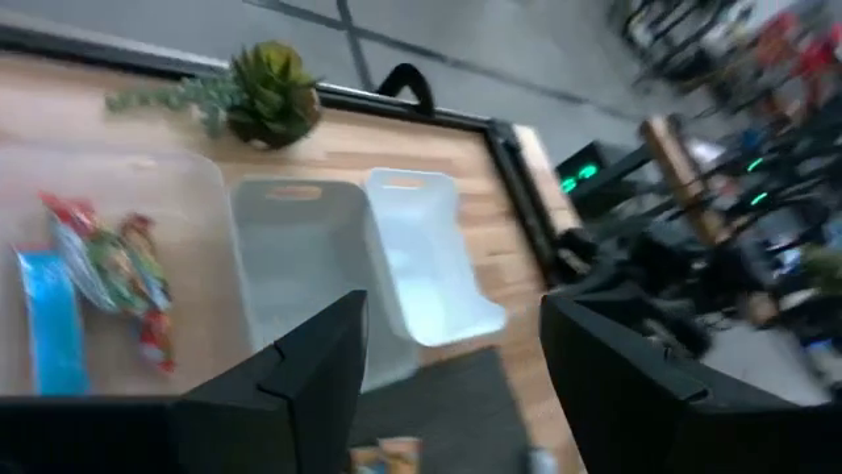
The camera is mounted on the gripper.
fingertip-to-blue bar at (50, 323) displacement	Left: 261mm, down: 93mm and forward: 149mm.
